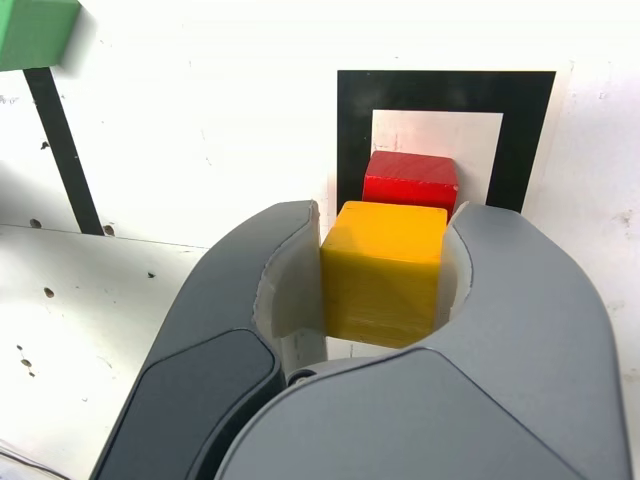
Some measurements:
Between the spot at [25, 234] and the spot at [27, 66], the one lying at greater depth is the spot at [25, 234].
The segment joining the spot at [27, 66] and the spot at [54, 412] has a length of 37.3 cm.
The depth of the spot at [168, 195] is 24.8 cm.
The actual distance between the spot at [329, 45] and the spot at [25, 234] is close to 27.0 cm.
